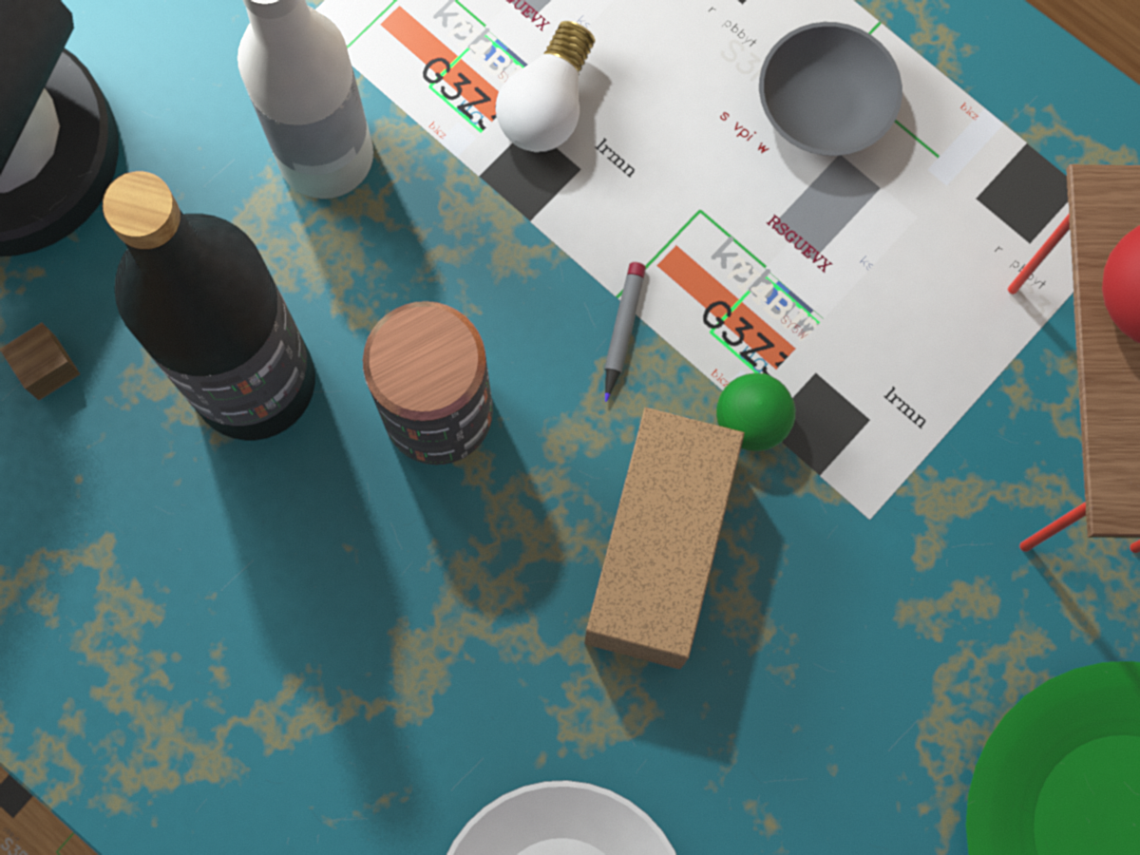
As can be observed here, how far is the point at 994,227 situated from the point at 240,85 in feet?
1.569

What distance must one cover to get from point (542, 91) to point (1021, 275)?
1.003ft

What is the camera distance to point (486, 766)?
101.0 centimetres

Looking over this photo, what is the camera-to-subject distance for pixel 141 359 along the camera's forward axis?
3.487 feet

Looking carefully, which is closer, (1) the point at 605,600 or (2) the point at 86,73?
(1) the point at 605,600

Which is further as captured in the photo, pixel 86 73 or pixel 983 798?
pixel 86 73

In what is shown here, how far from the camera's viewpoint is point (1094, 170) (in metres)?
0.930

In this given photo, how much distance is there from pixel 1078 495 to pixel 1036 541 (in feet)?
0.195

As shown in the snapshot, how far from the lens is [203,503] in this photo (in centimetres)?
104.3

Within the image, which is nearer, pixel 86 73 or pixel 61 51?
pixel 61 51

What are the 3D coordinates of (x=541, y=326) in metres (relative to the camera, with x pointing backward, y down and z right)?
(-1.070, -0.062, -0.017)

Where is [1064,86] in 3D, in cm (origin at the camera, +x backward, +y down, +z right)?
(-110.9, -21.5, 31.2)

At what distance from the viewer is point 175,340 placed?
0.860 metres

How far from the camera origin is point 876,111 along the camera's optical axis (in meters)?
1.092

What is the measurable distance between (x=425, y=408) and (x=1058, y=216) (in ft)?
1.405

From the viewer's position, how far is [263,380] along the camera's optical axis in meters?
0.950

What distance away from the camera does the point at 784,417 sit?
1017mm
